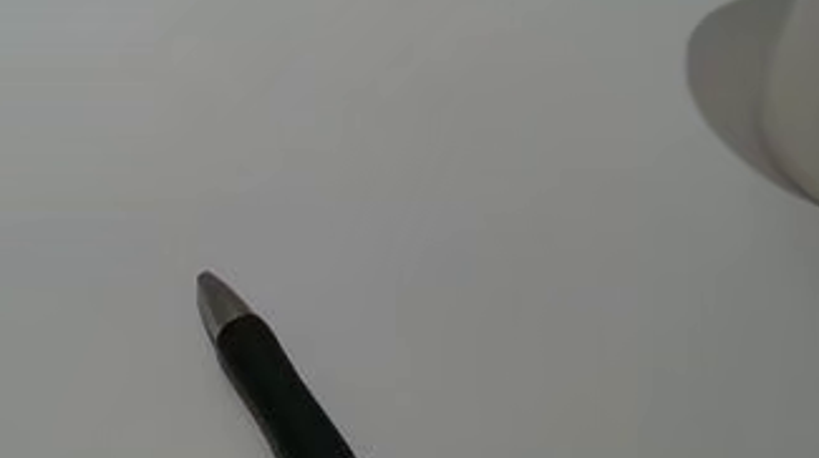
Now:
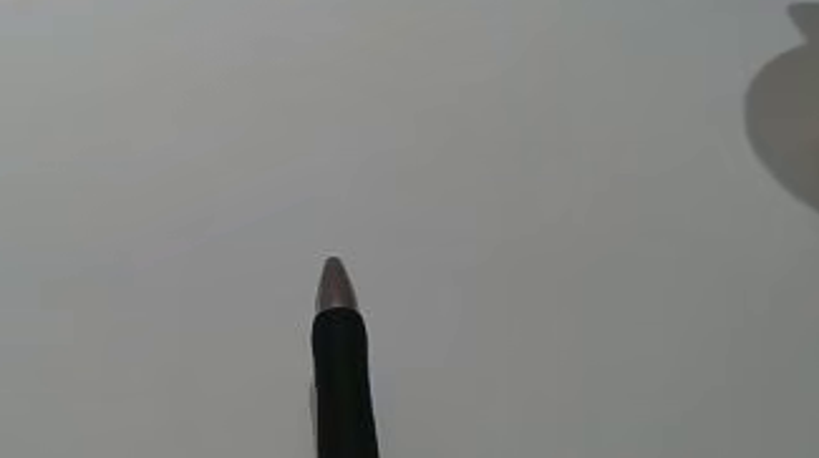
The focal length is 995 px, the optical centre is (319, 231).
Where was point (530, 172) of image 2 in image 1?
[458, 107]
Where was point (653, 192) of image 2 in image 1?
[586, 137]
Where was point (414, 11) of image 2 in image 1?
out of view
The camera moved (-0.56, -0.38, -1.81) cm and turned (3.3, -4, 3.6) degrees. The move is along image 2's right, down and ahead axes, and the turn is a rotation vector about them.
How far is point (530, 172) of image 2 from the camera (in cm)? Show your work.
Match in image 1: (458, 107)
Lens distortion: small
Without the rotation = (458, 107) rotated by (-3.3, 4, -3.6) degrees = (522, 153)
Shift in y = 153 - 172 = -19 px
Pixels from centre = 153 - 231 = -78 px
Depth = (focal length · move down - pixels from centre · move ahead) / shift = (995 · (-0.38) - (-78) · (-1.81)) / (-19) = (-378.1 - 141.18) / (-19) = -519.28 / (-19) = 27.3 cm
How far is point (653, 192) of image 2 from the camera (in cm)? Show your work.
Match in image 1: (586, 137)
Lens distortion: small
Without the rotation = (586, 137) rotated by (-3.3, 4, -3.6) degrees = (656, 174)
Shift in y = 174 - 192 = -18 px
Pixels from centre = 174 - 231 = -57 px
Depth = (focal length · move down - pixels from centre · move ahead) / shift = (995 · (-0.38) - (-57) · (-1.81)) / (-18) = (-378.1 - 103.17) / (-18) = -481.27 / (-18) = 26.7 cm
